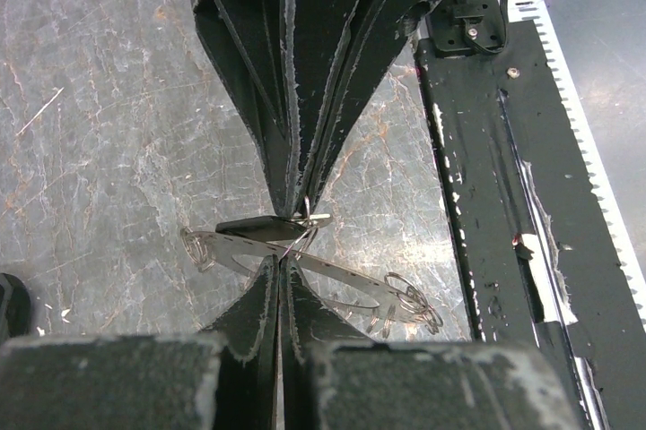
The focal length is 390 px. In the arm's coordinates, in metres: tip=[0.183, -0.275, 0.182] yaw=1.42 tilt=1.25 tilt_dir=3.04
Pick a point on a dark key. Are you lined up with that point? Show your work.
Dark key: pixel (257, 228)
Going straight down, the gripper lands at: (312, 314)
Error right in the image ≈ -0.011 m
Error up in the image ≈ 0.018 m
Image right, in the arm's axes = (cos(yaw), sin(yaw)) = (cos(1.42), sin(1.42)) = (0.150, 0.989)
Image up, in the arm's axes = (-sin(yaw), cos(yaw)) = (-0.989, 0.150)
Move = error right × image right + error up × image up = -0.011 × (0.150, 0.989) + 0.018 × (-0.989, 0.150) = (-0.019, -0.008) m
New position = tip + move = (0.183, -0.275) + (-0.019, -0.008) = (0.164, -0.283) m
Length of the move = √((-0.019)² + (-0.008)²) = 0.021 m
Lined up (within 0.02 m)? 0.021 ≥ 0.02, so no
